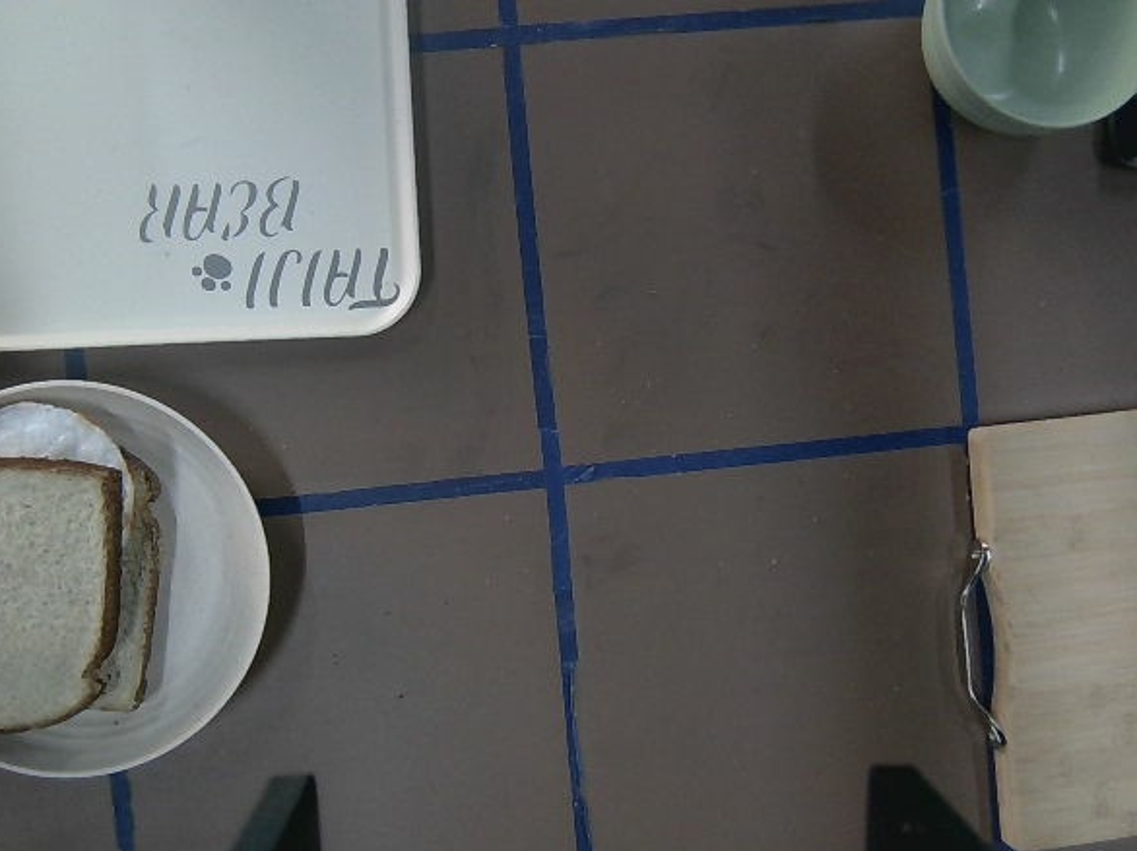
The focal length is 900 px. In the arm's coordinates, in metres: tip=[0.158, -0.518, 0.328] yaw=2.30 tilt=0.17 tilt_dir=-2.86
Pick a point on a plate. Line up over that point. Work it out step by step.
Plate: pixel (216, 561)
Going straight down, the gripper lands at: (501, 597)
Gap right in the picture ≈ -0.150 m
Gap up in the picture ≈ 0.024 m
Picture right, in the arm's axes = (cos(yaw), sin(yaw)) = (cos(2.30), sin(2.30)) = (-0.666, 0.746)
Picture up, in the arm's axes = (-sin(yaw), cos(yaw)) = (-0.746, -0.666)
Move = gap right × picture right + gap up × picture up = -0.150 × (-0.666, 0.746) + 0.024 × (-0.746, -0.666) = (0.082, -0.128) m
New position = tip + move = (0.158, -0.518) + (0.082, -0.128) = (0.240, -0.646) m
Distance to move = √(0.082² + (-0.128)²) = 0.152 m
Lined up to begin with (within 0.02 m)? 0.152 ≥ 0.02, so no
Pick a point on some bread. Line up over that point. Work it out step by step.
Bread: pixel (4, 541)
Going straight down, the gripper lands at: (501, 597)
Gap right in the picture ≈ -0.240 m
Gap up in the picture ≈ 0.039 m
Picture right, in the arm's axes = (cos(yaw), sin(yaw)) = (cos(2.30), sin(2.30)) = (-0.666, 0.746)
Picture up, in the arm's axes = (-sin(yaw), cos(yaw)) = (-0.746, -0.666)
Move = gap right × picture right + gap up × picture up = -0.240 × (-0.666, 0.746) + 0.039 × (-0.746, -0.666) = (0.131, -0.205) m
New position = tip + move = (0.158, -0.518) + (0.131, -0.205) = (0.289, -0.723) m
Distance to move = √(0.131² + (-0.205)²) = 0.243 m
Lined up to begin with (within 0.02 m)? 0.243 ≥ 0.02, so no
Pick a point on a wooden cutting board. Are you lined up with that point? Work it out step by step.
Wooden cutting board: pixel (1052, 479)
Going straight down, the gripper lands at: (501, 597)
Gap right in the picture ≈ 0.303 m
Gap up in the picture ≈ 0.057 m
Picture right, in the arm's axes = (cos(yaw), sin(yaw)) = (cos(2.30), sin(2.30)) = (-0.666, 0.746)
Picture up, in the arm's axes = (-sin(yaw), cos(yaw)) = (-0.746, -0.666)
Move = gap right × picture right + gap up × picture up = 0.303 × (-0.666, 0.746) + 0.057 × (-0.746, -0.666) = (-0.244, 0.188) m
New position = tip + move = (0.158, -0.518) + (-0.244, 0.188) = (-0.086, -0.330) m
Distance to move = √((-0.244)² + 0.188²) = 0.308 m
Lined up (within 0.02 m)? 0.308 ≥ 0.02, so no
